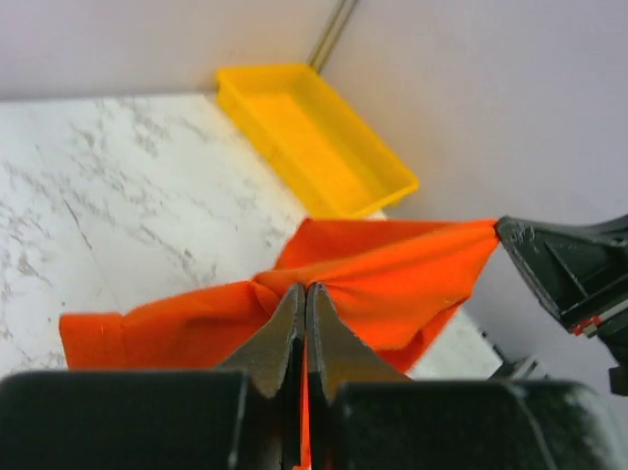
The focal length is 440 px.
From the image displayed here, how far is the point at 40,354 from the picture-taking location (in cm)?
43.8

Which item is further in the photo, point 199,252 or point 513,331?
point 513,331

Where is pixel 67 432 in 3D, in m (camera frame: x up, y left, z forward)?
(-0.014, 0.018, 0.030)

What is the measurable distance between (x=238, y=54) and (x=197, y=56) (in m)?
0.09

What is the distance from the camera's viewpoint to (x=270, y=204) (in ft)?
2.37

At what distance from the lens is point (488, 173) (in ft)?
2.50

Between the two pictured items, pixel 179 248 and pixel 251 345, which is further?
pixel 179 248

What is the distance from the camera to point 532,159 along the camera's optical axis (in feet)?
2.32

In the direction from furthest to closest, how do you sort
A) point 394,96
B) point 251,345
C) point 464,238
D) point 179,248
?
point 394,96 > point 179,248 > point 464,238 > point 251,345

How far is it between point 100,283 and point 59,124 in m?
0.27

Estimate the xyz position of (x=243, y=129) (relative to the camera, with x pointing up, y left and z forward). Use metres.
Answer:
(0.192, 0.130, 0.794)

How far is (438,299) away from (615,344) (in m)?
0.18

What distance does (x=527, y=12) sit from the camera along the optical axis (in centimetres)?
66.0

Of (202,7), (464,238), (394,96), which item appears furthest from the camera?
(394,96)

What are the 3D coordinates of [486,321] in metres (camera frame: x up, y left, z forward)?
(-0.164, -0.327, 0.819)

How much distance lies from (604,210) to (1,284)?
80.9cm

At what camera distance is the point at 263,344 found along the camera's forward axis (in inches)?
3.62

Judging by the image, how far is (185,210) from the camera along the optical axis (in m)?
0.63

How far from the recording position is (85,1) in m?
0.57

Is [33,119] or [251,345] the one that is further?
[33,119]

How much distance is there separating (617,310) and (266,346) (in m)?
0.30

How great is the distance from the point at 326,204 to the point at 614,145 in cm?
43.2

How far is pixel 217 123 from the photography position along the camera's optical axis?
2.579 ft
